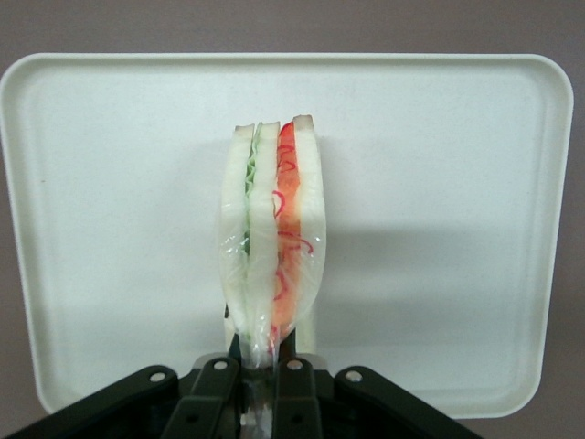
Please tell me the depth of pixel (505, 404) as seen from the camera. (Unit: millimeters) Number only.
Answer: 285
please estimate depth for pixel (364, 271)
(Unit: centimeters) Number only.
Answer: 26.7
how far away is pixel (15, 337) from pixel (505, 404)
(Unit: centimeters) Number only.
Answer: 38.9
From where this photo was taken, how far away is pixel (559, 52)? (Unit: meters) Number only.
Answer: 0.248
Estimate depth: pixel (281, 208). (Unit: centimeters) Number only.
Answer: 14.4
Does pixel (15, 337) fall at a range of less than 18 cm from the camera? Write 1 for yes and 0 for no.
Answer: 0
